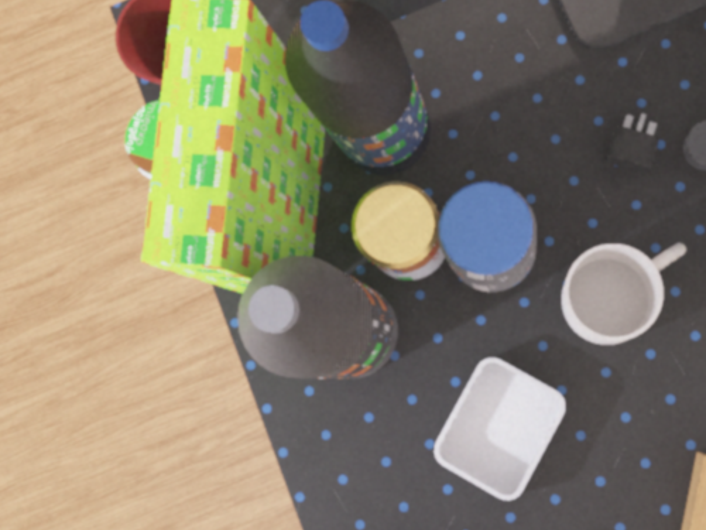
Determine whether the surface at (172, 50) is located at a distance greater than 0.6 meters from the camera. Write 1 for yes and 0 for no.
1

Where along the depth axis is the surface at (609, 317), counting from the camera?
0.96 meters

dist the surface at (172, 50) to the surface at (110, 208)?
1.34 meters

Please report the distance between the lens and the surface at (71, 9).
2.10 meters

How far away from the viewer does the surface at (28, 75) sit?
2.10 meters

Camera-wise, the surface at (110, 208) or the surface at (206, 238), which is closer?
the surface at (206, 238)

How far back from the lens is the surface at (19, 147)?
2.09 meters

